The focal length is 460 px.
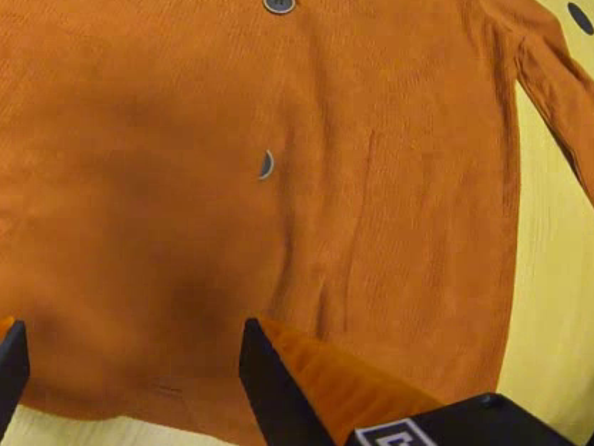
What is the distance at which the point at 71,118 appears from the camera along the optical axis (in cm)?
21.6

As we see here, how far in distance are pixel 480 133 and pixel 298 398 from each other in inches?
11.40

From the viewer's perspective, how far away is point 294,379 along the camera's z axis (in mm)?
122

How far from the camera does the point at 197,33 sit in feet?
0.837

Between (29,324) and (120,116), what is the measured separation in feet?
0.446

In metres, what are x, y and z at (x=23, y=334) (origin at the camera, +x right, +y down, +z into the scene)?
(-0.086, 0.046, 0.129)

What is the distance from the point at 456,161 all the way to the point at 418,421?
0.814 ft

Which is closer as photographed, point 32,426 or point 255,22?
point 32,426

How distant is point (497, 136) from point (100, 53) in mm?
310

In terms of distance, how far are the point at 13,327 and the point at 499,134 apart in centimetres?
36.3

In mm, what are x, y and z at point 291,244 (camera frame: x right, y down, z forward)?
(-3, 13, 247)

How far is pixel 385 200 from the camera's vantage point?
270mm

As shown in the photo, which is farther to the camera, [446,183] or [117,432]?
[446,183]

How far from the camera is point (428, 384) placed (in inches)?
10.21

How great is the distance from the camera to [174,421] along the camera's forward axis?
212mm

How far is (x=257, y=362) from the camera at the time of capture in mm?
145

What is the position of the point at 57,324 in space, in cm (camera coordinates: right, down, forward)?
(-11.1, 6.1, 19.6)

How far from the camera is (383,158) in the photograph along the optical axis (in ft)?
0.902

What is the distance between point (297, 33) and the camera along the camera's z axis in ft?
0.912

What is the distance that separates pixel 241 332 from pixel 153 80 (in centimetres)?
16.6

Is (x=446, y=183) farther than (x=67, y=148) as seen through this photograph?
Yes
